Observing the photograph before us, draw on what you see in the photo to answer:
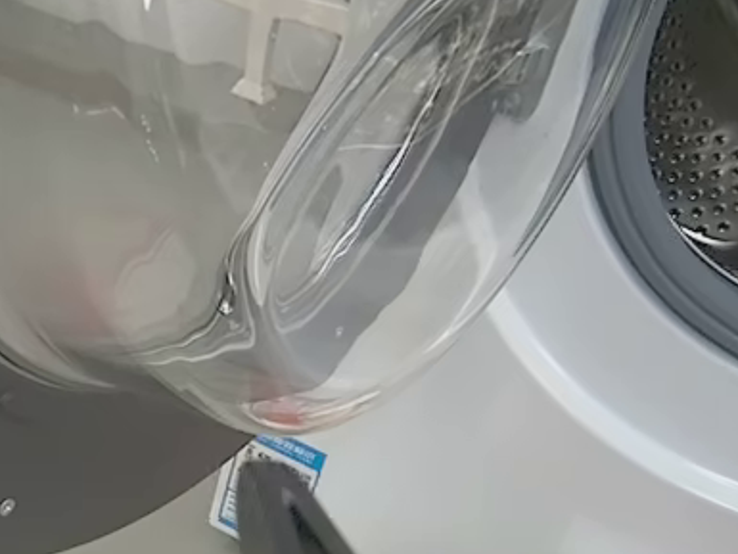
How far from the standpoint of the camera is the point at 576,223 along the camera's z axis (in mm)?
571

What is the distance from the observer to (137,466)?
0.38m

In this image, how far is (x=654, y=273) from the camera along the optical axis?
1.877 feet

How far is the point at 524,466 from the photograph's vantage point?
0.62 metres

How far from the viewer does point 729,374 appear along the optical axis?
58.1 cm

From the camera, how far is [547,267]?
585 millimetres

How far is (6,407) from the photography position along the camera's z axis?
28.6cm

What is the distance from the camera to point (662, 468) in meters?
0.60
